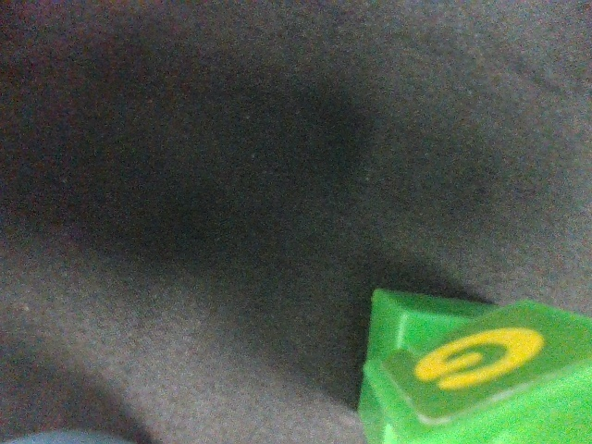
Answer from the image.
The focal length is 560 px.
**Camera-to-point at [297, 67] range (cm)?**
It's about 13.6 centimeters away.

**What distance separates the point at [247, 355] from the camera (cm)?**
It's roughly 13.8 centimeters from the lens.

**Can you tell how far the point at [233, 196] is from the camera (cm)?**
13.7 centimeters from the camera.

